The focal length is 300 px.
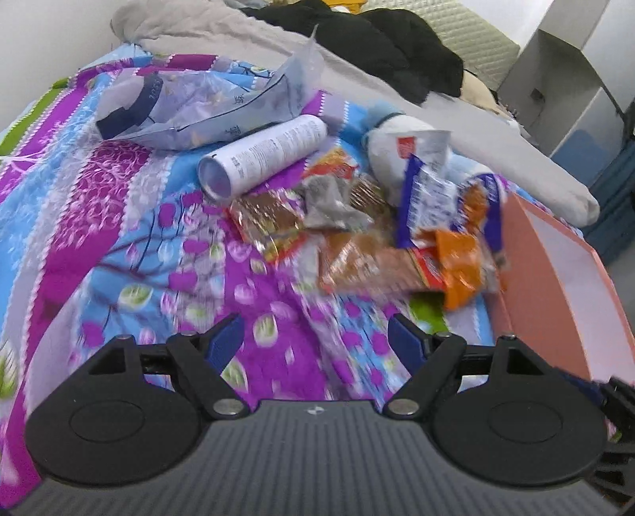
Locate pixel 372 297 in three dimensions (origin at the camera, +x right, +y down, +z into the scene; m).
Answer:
(0.058, 0.051, 0.309)

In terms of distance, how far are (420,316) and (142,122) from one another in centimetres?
39.1

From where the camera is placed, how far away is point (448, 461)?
0.133 ft

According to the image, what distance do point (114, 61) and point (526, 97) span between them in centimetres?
243.9

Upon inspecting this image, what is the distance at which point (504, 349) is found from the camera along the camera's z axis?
0.080 m

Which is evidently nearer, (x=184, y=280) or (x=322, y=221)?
(x=184, y=280)

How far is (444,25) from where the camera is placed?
51.31 inches

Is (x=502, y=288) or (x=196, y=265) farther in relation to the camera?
(x=502, y=288)

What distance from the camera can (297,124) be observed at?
36.9 centimetres

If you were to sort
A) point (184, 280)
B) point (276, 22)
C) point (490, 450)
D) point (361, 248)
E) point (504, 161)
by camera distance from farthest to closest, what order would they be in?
point (504, 161)
point (276, 22)
point (361, 248)
point (184, 280)
point (490, 450)

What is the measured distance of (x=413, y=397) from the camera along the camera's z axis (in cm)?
6.3

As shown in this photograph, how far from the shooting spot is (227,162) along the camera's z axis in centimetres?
27.9

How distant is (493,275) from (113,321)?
1.303 feet

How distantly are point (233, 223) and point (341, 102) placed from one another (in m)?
0.316

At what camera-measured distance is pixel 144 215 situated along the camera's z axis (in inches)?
9.08

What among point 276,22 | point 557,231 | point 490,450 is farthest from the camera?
point 276,22

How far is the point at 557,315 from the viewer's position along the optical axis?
0.241m

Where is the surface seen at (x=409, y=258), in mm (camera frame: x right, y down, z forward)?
(103, 11, 320)

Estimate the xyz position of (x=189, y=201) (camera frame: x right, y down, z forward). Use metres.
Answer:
(-0.132, -0.050, 0.286)

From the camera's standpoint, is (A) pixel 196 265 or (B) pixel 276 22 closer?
(A) pixel 196 265

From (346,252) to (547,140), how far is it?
7.136 feet

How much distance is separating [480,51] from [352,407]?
2.149 meters

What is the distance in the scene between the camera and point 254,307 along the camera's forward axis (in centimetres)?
23.6
